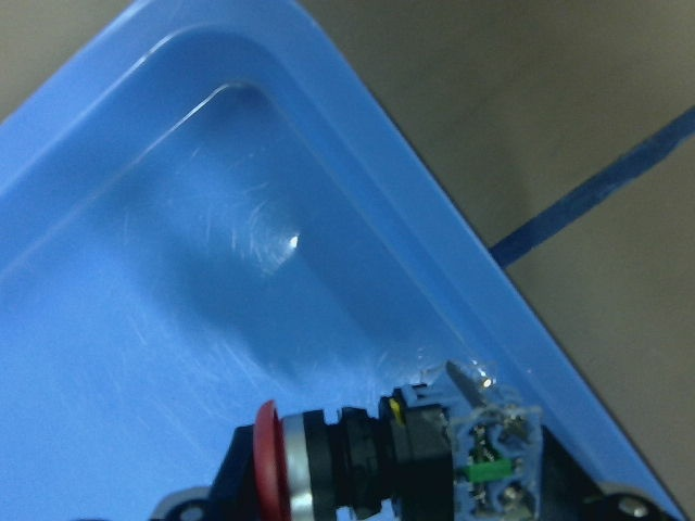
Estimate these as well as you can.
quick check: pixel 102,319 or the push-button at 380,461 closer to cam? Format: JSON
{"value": "push-button at 380,461"}
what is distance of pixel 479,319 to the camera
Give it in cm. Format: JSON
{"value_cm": 16.3}
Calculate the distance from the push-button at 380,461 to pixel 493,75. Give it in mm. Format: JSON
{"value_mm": 128}
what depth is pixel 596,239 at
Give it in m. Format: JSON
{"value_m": 0.186}
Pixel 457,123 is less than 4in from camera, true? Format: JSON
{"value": false}
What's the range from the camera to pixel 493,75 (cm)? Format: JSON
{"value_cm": 17.0}
